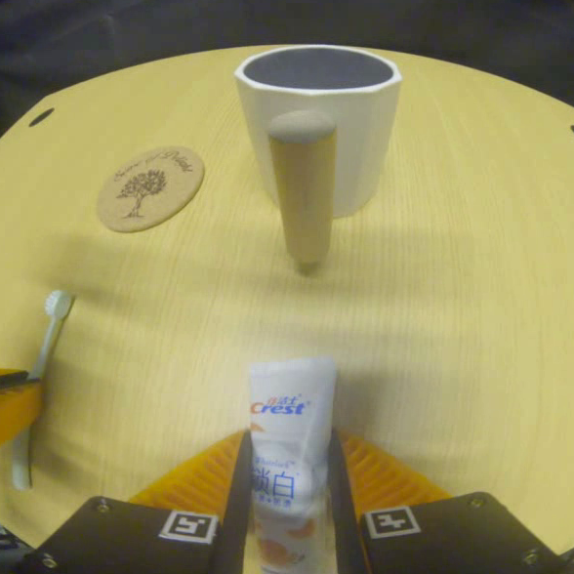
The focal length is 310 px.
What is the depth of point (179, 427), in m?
0.147
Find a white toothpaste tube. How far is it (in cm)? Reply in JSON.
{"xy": [289, 429], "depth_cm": 12.0}
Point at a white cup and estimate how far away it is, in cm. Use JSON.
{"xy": [317, 126], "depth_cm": 8.0}
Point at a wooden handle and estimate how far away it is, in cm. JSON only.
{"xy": [302, 189], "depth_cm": 10.0}
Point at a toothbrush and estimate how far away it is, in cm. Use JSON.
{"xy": [58, 307], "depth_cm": 17.3}
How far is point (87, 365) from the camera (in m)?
0.163
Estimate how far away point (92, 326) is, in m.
0.172
